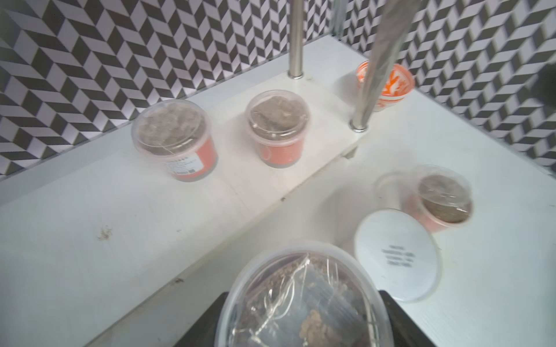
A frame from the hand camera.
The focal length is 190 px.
Input: Pixel <108, 35> is how far from the camera? Use centimetres.
Output: 29.8 centimetres
Input: I want to know how far pixel <164, 170> is from the camera. Use centimetres.
Output: 25.6 centimetres
Input: depth of pixel <133, 40>
Use centimetres.
Output: 31.9 centimetres
Input: What's the depth of pixel <362, 13> in this frame? Use centimetres.
Output: 52.7 centimetres
Input: Pixel <81, 26> is how far from the camera? Use centimetres.
Output: 27.8 centimetres
Input: From where this photo was taken, how far away is pixel <238, 143>? Use centimetres.
Output: 28.1 centimetres
Input: Pixel <133, 40> to pixel <81, 26>, how far? Use centimetres.
Output: 5.8 centimetres
Input: Based on this photo, what's the distance between pixel <362, 13> and pixel <426, 106>? Use centimetres.
Output: 30.5 centimetres
